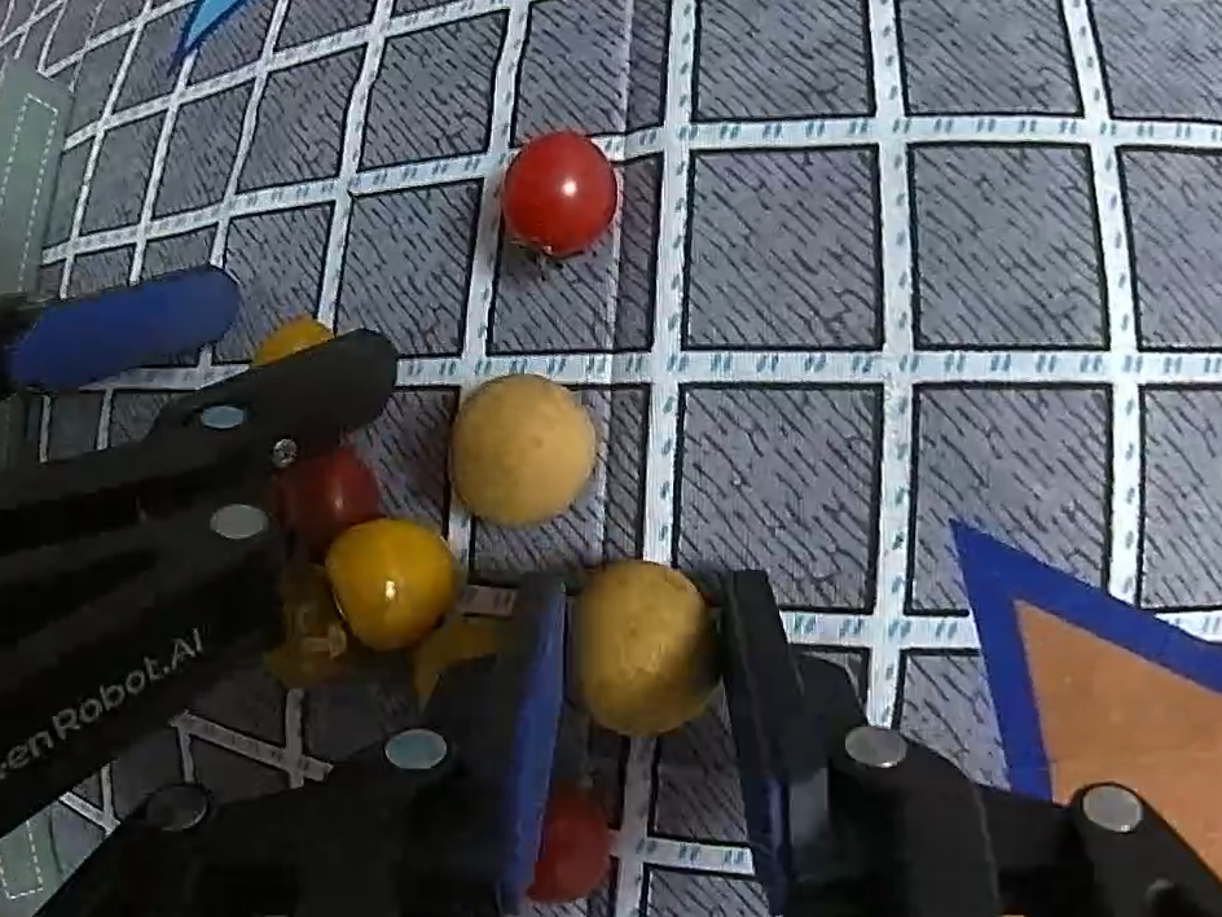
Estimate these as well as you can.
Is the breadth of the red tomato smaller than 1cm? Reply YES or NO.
NO.

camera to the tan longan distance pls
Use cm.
~10.9cm.

